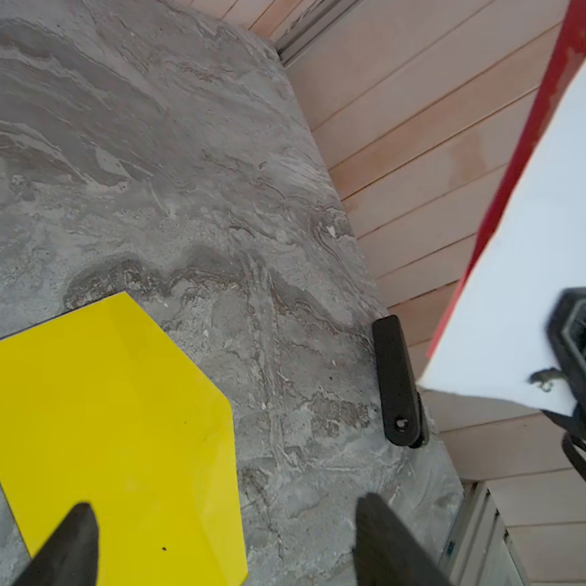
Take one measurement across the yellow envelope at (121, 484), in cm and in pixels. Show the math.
True span ≈ 16.8 cm
Edge pixels: (19, 527), (233, 439)
Span in pixels = √((233 − 19)² + (527 − 439)²) = 231 px
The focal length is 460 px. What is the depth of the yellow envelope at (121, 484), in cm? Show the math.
Depth = focal length × true span ÷ span in pixels = 460 × 16.8 ÷ 231 = 33.5 cm
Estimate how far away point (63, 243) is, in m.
0.340
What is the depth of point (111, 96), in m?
0.433
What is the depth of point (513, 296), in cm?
14.4
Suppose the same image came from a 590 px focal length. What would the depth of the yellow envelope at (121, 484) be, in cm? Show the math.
Depth = focal length × true span ÷ span in pixels = 590 × 16.8 ÷ 231 = 42.9 cm
